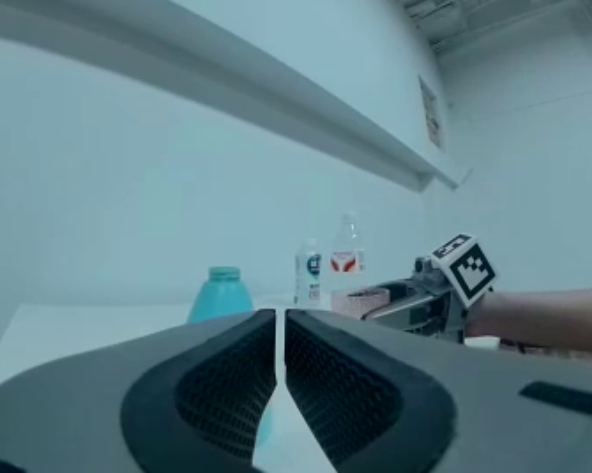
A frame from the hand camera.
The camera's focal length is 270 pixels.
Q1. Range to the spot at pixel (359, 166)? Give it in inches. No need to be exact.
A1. 52 in

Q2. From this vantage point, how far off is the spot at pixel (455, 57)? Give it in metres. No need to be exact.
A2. 2.34 m

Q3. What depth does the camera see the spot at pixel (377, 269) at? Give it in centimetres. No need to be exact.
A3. 140 cm

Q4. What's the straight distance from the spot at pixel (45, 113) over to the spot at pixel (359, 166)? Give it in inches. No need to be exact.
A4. 50 in

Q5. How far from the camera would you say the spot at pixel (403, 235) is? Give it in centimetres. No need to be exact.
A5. 167 cm

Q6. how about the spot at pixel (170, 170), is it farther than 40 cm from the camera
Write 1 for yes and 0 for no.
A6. 1

